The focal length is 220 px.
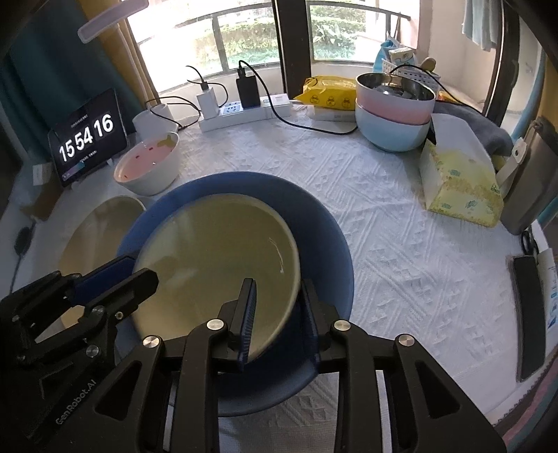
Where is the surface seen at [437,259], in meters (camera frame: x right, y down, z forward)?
(0.170, 0.033, 0.179)

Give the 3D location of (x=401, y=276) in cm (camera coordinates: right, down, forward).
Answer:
(12.1, 4.7, 17.8)

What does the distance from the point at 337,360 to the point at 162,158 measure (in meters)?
0.38

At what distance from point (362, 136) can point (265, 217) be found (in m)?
0.27

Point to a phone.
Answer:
(530, 293)

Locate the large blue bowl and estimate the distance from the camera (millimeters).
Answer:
(324, 223), 133 millimeters

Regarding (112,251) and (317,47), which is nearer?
(112,251)

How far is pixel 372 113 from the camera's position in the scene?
0.23m

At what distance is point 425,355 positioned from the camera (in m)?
0.05

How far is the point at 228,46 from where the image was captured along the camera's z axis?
1.32m

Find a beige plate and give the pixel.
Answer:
(94, 230)

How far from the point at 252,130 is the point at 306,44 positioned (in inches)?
11.19

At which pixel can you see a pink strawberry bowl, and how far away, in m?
(148,164), 0.315 m

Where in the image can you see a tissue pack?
[460,178]

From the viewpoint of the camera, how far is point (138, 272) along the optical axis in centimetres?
10.9

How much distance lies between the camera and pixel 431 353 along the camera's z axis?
5.06 inches

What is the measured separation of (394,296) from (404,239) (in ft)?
0.21

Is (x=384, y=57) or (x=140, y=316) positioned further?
(x=384, y=57)

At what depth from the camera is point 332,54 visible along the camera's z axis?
1434 mm

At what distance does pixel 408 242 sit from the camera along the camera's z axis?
0.20 m

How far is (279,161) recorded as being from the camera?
0.30 metres

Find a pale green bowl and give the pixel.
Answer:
(216, 251)

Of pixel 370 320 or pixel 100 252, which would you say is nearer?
pixel 370 320
